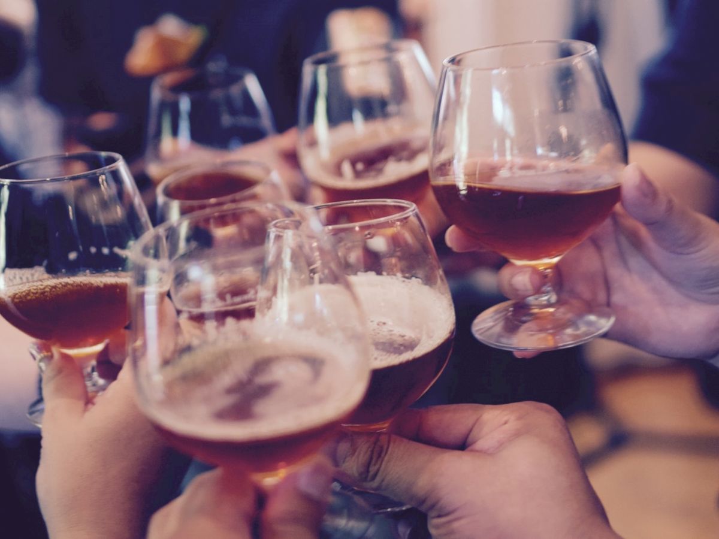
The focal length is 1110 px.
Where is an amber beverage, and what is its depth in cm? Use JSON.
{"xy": [255, 402], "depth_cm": 38.4}
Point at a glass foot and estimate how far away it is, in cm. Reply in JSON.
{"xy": [540, 324], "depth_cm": 54.7}
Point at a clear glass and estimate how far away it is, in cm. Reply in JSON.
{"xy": [393, 309], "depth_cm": 44.6}
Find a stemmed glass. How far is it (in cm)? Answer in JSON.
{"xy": [529, 173], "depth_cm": 50.6}
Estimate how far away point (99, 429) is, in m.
0.462
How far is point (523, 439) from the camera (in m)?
0.438
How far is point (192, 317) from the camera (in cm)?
39.2
